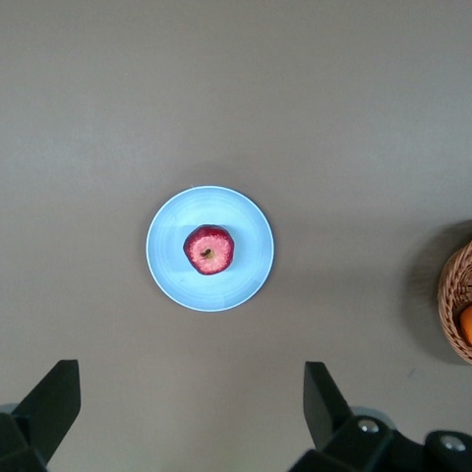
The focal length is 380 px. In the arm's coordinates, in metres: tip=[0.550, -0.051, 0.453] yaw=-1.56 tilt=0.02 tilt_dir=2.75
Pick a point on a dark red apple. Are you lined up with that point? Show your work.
Dark red apple: pixel (208, 249)
Going straight down, the gripper lands at: (210, 255)
Error right in the picture ≈ -0.003 m
Error up in the picture ≈ 0.009 m
Picture right, in the arm's axes = (cos(yaw), sin(yaw)) = (cos(-1.56), sin(-1.56)) = (0.011, -1.000)
Picture up, in the arm's axes = (-sin(yaw), cos(yaw)) = (1.000, 0.011)
Move = error right · picture right + error up · picture up = -0.003 · (0.011, -1.000) + 0.009 · (1.000, 0.011) = (0.009, 0.003) m
Goal = tip + move = (0.550, -0.051) + (0.009, 0.003) = (0.559, -0.048) m
Length of the move = √(0.009² + 0.003²) = 0.009 m
Lined up (within 0.02 m)? 0.009 < 0.02, so yes
